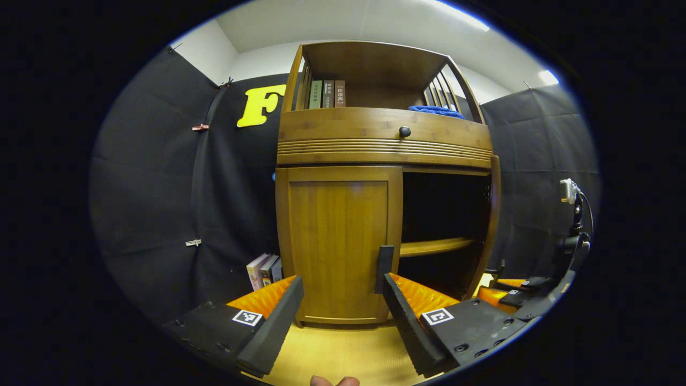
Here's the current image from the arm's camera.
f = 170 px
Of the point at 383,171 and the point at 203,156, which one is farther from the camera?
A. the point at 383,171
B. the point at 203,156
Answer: B. the point at 203,156
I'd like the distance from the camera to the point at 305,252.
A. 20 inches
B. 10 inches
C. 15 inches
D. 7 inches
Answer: C. 15 inches
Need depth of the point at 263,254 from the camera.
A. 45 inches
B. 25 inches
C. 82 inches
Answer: B. 25 inches
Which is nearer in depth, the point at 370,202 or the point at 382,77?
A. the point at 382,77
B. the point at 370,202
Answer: B. the point at 370,202
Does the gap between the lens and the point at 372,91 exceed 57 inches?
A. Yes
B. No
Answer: B. No
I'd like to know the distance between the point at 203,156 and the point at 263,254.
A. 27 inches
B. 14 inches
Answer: A. 27 inches
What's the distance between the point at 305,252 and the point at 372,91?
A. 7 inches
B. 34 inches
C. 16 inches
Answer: B. 34 inches
